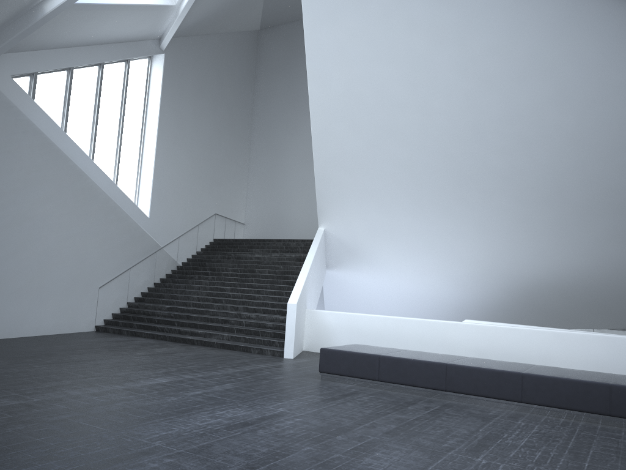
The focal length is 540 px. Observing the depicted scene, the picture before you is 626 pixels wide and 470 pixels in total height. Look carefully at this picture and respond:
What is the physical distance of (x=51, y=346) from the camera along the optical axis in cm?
1187

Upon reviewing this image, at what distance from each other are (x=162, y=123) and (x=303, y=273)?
27.8 ft

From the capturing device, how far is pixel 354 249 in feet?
60.1

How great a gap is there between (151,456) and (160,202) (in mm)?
15232

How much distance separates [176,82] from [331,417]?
1621 cm

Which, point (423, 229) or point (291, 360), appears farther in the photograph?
point (423, 229)

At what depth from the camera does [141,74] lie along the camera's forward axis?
61.9 ft

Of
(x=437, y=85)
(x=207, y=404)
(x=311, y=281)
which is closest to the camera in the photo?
(x=207, y=404)

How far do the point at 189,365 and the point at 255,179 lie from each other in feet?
56.8

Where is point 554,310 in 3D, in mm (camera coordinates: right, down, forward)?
(6698, 2092, 15020)

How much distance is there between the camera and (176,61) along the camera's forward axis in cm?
1999

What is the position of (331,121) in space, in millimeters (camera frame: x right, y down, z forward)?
(504, -3065, 14651)

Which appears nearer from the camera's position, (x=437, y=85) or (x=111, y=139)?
(x=437, y=85)

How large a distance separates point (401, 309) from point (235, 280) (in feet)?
19.7

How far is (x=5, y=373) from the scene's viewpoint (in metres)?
8.44

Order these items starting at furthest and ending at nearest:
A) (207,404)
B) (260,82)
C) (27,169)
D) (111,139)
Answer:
(260,82) → (111,139) → (27,169) → (207,404)

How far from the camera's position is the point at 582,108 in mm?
10589

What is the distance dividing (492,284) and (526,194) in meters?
3.78

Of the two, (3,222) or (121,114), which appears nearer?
(3,222)

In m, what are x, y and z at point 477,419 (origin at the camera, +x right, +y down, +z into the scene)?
(2.21, 2.48, 7.29)

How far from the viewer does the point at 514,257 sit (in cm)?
1444

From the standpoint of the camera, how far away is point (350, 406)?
25.0 feet

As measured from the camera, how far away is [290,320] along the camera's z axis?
1258cm
